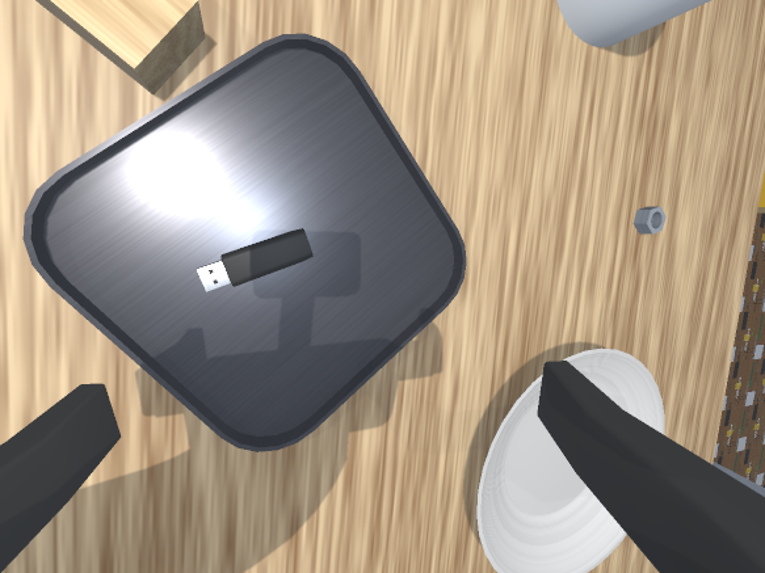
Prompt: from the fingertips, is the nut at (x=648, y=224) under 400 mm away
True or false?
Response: true

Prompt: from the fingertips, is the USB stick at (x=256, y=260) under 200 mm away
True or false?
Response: true

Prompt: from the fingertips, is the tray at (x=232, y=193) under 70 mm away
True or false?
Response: false

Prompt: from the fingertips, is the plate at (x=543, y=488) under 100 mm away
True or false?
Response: false

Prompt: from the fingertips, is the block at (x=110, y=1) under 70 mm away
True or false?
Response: false

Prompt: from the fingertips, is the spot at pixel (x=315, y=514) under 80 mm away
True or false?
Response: false

